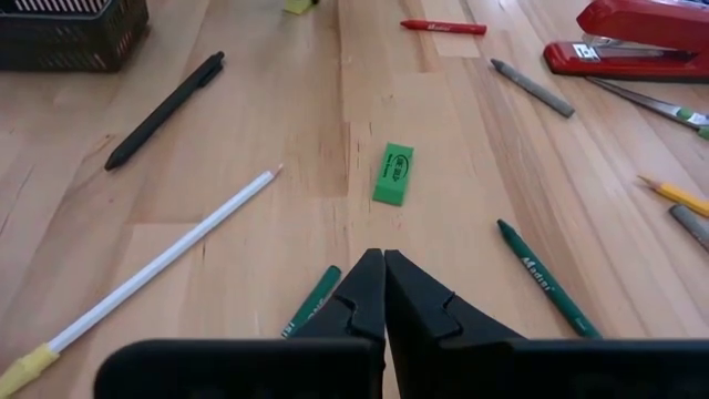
**From the camera's view, which way should the grey pen at pixel [559, 105] be slid if it is meant to get closer to the green eraser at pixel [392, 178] sideways: right or left?
Options: right | left**
left

**To push the green pen at pixel [572, 314] off the farther of the photo's left and right edges, which side of it do I poke, left or right?
Options: left | right**
right

**If the black pen at pixel [207, 71] were shoved to the left across the picture, would it head toward the middle or the edge?
Options: the middle | the edge**
the edge

**Suppose the image were accidentally flipped horizontally. Would the green eraser then show up to the right or left of the grey pen at pixel [559, 105]?
Options: left | right**
right

**In 'from the camera, the green pen at pixel [572, 314] is on the ___ of the black pen at pixel [207, 71]', which option is incorrect, left or right?
Options: left | right**
left

